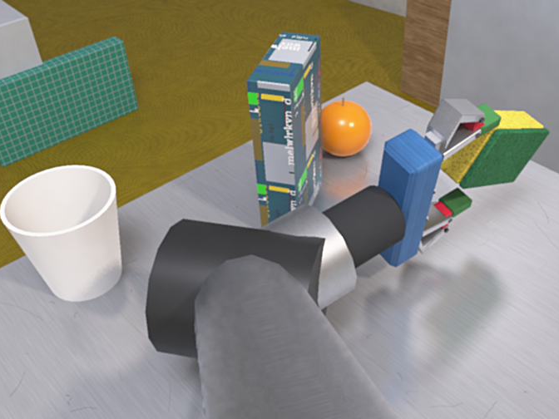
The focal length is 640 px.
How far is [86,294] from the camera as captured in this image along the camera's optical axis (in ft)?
1.83

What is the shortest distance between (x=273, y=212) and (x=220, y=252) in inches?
7.29

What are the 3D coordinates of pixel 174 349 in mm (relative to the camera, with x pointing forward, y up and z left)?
(432, -93, 70)

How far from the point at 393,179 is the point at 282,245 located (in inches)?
4.03

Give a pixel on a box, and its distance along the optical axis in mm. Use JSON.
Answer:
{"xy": [287, 125], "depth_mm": 528}

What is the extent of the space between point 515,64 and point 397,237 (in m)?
0.50

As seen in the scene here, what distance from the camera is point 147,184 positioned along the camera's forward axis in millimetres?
2139

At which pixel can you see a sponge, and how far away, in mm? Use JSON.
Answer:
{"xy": [497, 152], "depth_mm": 500}

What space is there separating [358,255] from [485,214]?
0.22 metres

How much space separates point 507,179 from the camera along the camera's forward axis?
1.815 ft

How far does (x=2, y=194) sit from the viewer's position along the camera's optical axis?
2.14 metres

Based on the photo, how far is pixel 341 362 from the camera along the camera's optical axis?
25.0cm

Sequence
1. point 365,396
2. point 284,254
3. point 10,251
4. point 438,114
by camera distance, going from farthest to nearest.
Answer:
1. point 10,251
2. point 438,114
3. point 284,254
4. point 365,396

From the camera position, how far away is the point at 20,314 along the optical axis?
0.56m

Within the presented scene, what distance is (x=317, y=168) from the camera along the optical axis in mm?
640

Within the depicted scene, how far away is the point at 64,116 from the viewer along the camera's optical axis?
2.31 m

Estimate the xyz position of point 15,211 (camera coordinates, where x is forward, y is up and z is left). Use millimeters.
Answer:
(542, -2, 217)

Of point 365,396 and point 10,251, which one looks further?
point 10,251

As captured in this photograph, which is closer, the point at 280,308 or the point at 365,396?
the point at 365,396

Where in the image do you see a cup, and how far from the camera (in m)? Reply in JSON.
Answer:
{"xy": [76, 249], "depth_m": 0.517}
